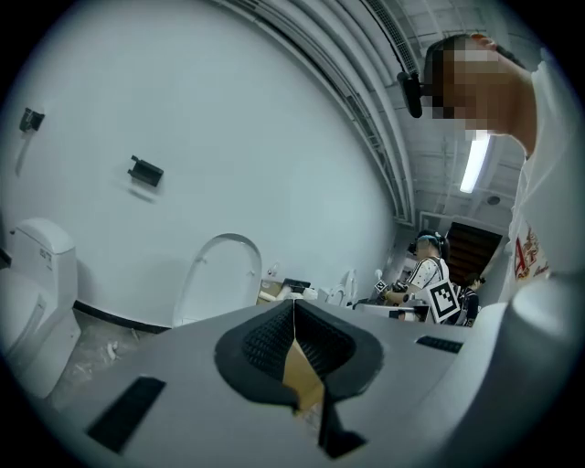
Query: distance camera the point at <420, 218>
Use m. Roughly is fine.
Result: 2.49
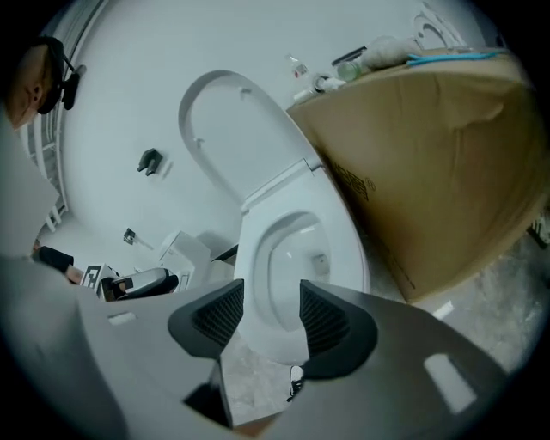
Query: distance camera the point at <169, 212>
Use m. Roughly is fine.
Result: 0.91
